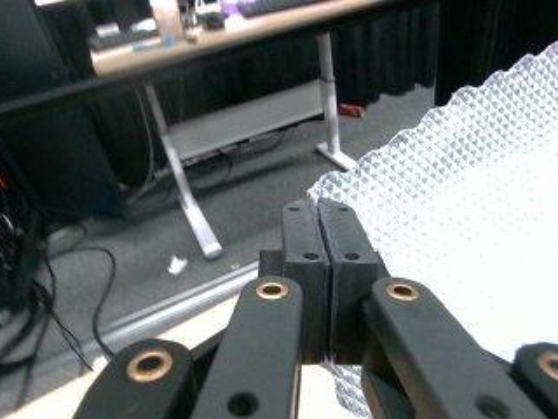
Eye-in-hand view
[request] In the actual world, the cloth near column 520, row 229 is how far from point column 95, row 302, in metres? Reply in plain English.
[reply] Taking depth into account, the cloth near column 520, row 229 and point column 95, row 302 are 1.39 metres apart.
[request] Point column 13, row 369 — depth, in metres? Reply in plain English.
[reply] Point column 13, row 369 lies at roughly 1.11 metres from the camera.
[request] Please tell me the depth of the cloth near column 520, row 229 as seen from the camera. (in metres) Reply in plain English.
[reply] The cloth near column 520, row 229 is at a depth of 0.17 metres.
[request] Point column 95, row 302 is how far from the camera, in metres? Reply in plain English.
[reply] Relative to the camera, point column 95, row 302 sits at a depth of 1.30 metres.
[request] Which object has the greater depth, point column 56, row 198 or point column 23, row 327? Reply in plain English.
[reply] Of point column 56, row 198 and point column 23, row 327, the one with the larger depth is point column 56, row 198.
[request] Depth estimate for point column 63, row 130, please. (in metres) Reply in plain English.
[reply] In camera coordinates, point column 63, row 130 has a depth of 1.28 metres.
[request] For this photo, is point column 124, row 276 or point column 478, row 53 closer to the camera? Reply in plain English.
[reply] Point column 124, row 276 and point column 478, row 53 differ in depth, and the closer of them is point column 478, row 53.
[request] how far is point column 23, row 327 from point column 56, row 198 in real life
(in metres) Reply in plain English.
[reply] Measured in 3D, the distance from point column 56, row 198 to point column 23, row 327 is 0.55 metres.
